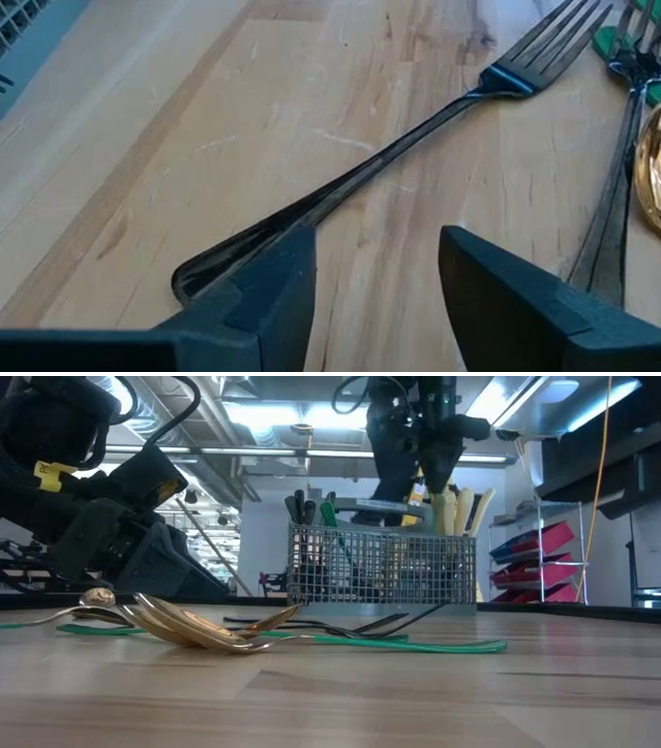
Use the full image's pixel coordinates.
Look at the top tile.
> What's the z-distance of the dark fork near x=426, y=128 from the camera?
Approximately 0.172 m.
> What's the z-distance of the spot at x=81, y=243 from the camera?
Approximately 0.151 m.
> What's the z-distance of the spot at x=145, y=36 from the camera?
Approximately 0.239 m.
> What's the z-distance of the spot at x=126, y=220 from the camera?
Approximately 0.157 m.
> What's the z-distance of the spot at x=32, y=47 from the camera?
Approximately 0.221 m.
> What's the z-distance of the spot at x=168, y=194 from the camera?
Approximately 0.163 m.
